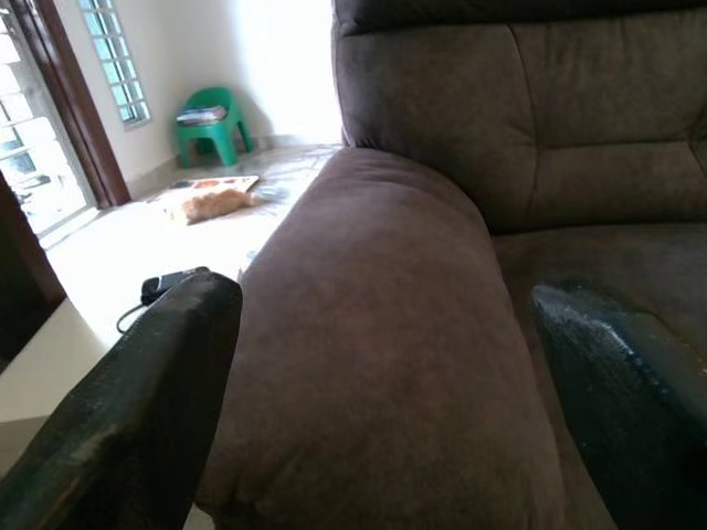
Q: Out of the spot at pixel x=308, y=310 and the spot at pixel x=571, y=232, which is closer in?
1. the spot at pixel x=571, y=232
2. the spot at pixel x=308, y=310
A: 2. the spot at pixel x=308, y=310
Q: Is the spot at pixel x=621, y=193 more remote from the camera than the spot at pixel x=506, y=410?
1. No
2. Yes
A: 2. Yes
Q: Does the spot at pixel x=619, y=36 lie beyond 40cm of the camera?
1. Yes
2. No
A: 1. Yes
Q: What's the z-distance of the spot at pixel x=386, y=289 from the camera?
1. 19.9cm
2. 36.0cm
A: 2. 36.0cm
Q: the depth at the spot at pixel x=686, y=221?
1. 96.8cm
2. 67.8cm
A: 2. 67.8cm
